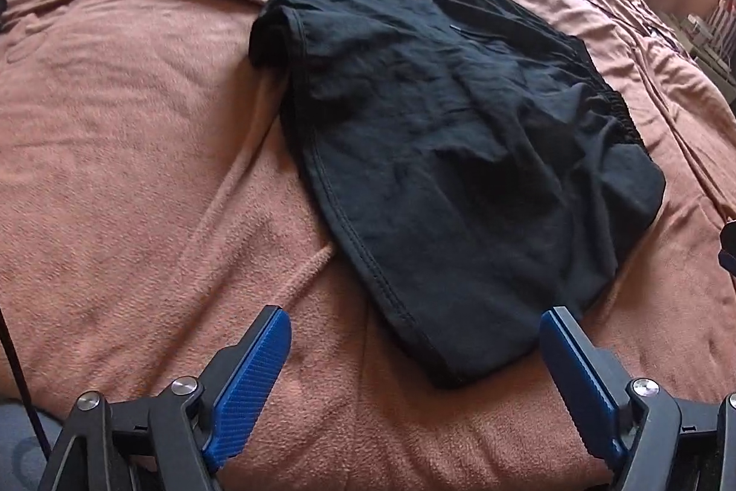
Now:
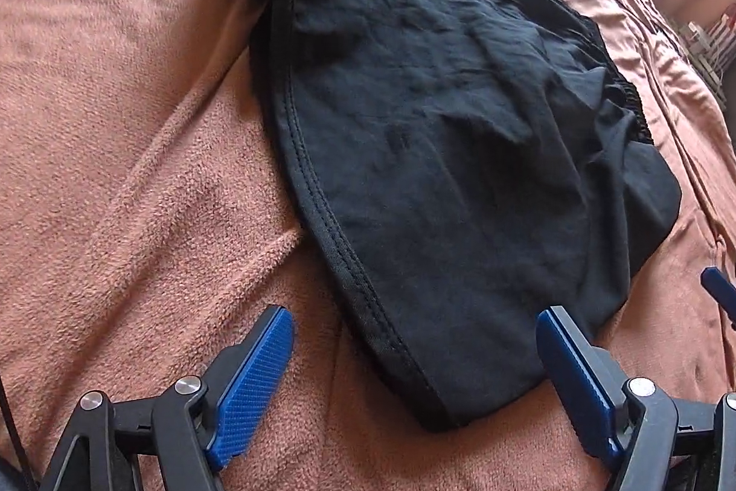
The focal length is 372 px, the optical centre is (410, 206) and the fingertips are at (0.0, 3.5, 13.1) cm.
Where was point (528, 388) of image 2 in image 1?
[523, 353]
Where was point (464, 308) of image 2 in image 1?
[461, 292]
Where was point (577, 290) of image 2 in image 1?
[562, 274]
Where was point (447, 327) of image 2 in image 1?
[448, 306]
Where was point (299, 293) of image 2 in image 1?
[335, 289]
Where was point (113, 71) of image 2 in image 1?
[175, 142]
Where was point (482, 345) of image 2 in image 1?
[479, 319]
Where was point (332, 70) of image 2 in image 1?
[345, 126]
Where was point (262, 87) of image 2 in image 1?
[294, 146]
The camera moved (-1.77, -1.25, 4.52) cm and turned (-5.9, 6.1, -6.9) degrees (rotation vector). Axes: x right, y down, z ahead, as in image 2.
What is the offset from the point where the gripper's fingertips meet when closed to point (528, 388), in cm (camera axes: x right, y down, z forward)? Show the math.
Same point in image 1: (523, 353)
Lens distortion: too large to triangulate
Depth ~ 12.5 cm
Right of the camera ~ 4.5 cm
Down from the camera ~ 7.0 cm
From the fingertips = (right, down, depth) - fingertips = (4.5, 7.0, 12.5) - (0.0, 3.5, 13.1) = (4.5, 3.5, -0.6) cm
Between the fingers? no
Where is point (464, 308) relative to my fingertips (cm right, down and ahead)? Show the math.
Same point in image 1: (461, 292)
Lens distortion: small
With the camera's turn undone = (461, 292) rotated by (5.9, -6.1, 6.9) degrees = (412, 255)
Parallax in y = 255 - 308 = -53 px
Pixels from centre = 255 - 206 = 49 px
Depth = (focal length * move down - pixels from centre * move ahead) / parallax = (372 * (-1.25) - 49 * 4.52) / (-53) = (-465 - 221.48) / (-53) = -686.48 / (-53) = 13.0 cm
Right of the camera ~ 1.9 cm
Down from the camera ~ 3.7 cm
From the fingertips = (right, down, depth) - fingertips = (1.9, 3.7, 13.0) - (0.0, 3.5, 13.1) = (1.9, 0.2, -0.1) cm
Between the fingers? yes
